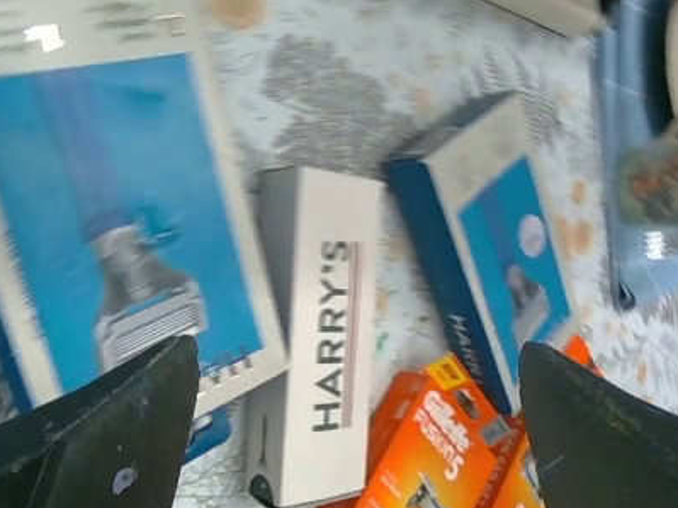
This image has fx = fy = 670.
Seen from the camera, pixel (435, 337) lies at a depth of 44.0 cm.
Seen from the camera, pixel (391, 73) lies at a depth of 40.9 cm.
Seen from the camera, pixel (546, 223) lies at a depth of 46.6 cm.
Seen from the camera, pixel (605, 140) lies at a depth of 59.3 cm.
